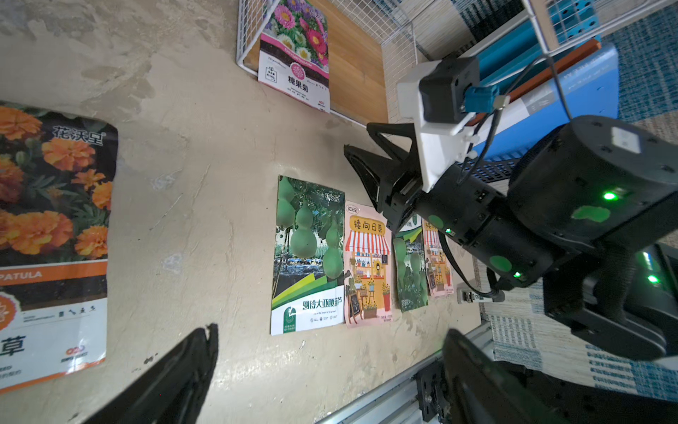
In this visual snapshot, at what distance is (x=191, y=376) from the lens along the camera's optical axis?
0.252 feet

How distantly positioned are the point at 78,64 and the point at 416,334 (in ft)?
1.79

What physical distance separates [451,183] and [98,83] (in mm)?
313

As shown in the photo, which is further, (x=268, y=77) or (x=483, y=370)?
(x=268, y=77)

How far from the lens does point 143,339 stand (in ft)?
0.62

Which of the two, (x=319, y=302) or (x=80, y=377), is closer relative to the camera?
(x=80, y=377)

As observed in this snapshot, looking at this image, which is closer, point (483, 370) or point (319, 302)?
point (483, 370)

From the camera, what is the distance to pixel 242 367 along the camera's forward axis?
23.4cm

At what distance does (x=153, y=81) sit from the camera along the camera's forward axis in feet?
0.74

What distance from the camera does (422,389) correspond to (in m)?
0.40

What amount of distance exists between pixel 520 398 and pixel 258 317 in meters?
0.24

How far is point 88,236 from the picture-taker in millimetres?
178

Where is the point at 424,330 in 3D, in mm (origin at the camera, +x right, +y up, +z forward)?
(185, -223, 452)

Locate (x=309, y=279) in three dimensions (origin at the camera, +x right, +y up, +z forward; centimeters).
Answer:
(-2.4, -8.7, 30.0)

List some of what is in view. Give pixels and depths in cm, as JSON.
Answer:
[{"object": "seed bag", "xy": [295, 55], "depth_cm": 33.2}]

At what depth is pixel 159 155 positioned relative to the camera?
218 mm

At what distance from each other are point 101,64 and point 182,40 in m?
0.08

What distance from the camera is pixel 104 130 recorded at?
0.20 meters
